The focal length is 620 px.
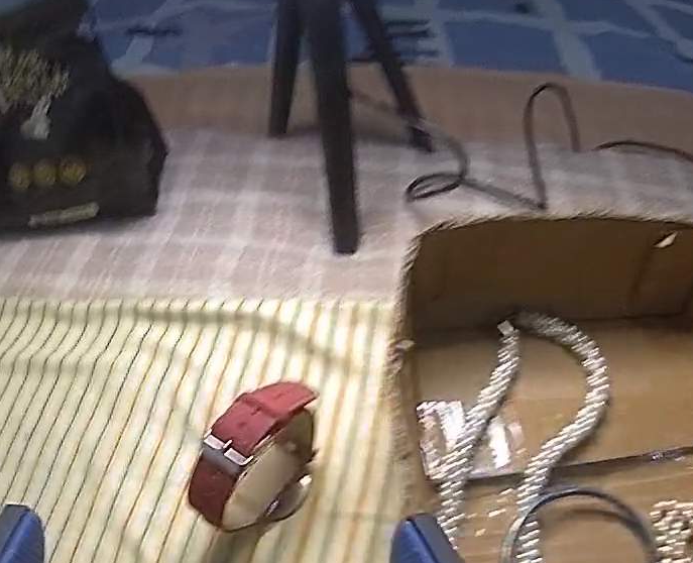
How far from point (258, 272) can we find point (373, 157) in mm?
127

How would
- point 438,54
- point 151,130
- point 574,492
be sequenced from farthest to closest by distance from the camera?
point 438,54 → point 151,130 → point 574,492

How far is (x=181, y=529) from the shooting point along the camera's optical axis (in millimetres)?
231

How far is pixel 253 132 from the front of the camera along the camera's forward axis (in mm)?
432

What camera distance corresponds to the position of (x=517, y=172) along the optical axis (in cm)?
39.0

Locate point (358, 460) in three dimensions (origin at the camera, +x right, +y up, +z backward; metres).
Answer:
(0.006, -0.074, -0.252)

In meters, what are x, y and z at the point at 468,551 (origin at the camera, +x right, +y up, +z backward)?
(0.050, -0.100, -0.218)

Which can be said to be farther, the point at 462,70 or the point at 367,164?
the point at 462,70

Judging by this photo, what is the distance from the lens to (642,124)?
435 millimetres

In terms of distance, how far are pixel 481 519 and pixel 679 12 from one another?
0.74 m

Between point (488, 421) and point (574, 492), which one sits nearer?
point (574, 492)

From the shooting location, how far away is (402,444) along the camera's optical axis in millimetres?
190

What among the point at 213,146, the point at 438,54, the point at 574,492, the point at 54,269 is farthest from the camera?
the point at 438,54

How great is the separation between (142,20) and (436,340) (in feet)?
1.80

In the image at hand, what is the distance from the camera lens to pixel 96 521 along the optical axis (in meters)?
0.23

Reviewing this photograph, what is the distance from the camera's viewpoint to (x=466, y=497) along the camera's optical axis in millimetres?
233

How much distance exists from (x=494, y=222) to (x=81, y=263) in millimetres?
236

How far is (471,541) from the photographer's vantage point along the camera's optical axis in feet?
0.72

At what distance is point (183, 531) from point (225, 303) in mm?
116

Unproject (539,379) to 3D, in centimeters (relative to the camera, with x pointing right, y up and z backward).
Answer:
(8.8, -4.2, -26.9)

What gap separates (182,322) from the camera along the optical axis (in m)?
0.30

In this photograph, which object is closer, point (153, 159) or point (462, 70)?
point (153, 159)

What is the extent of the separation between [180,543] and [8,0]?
882mm
